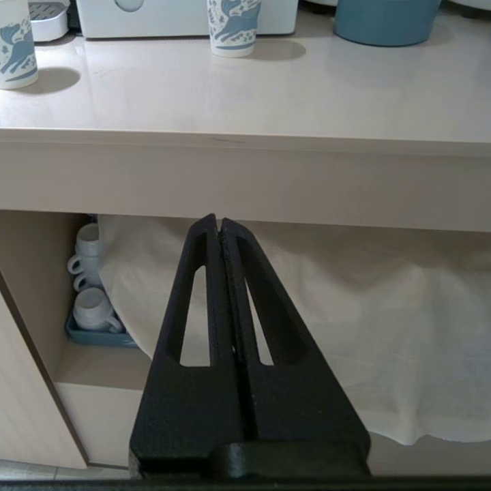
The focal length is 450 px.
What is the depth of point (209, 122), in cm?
41.6
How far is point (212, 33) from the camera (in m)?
0.53
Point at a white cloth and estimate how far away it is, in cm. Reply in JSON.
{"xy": [417, 301], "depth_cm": 65.5}
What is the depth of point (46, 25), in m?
0.58
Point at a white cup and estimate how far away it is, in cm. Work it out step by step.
Position in the image: (93, 309)
Opposite edges: (82, 291), (102, 330)
Size in the image = sqrt((102 - 82)^2 + (330 - 291)^2) = 44 px
Actual size: about 7.9 cm
Distance from the camera = focal length * actual size / size in the image = 450 * 7.9 / 44 = 80.8 cm
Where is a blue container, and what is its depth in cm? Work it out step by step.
Position in the image: (381, 22)
Opposite edges: (335, 23), (433, 23)
Size in the image = 433 - 335 = 98 px
Actual size: about 11.4 cm
Distance from the camera = focal length * actual size / size in the image = 450 * 11.4 / 98 = 52.3 cm
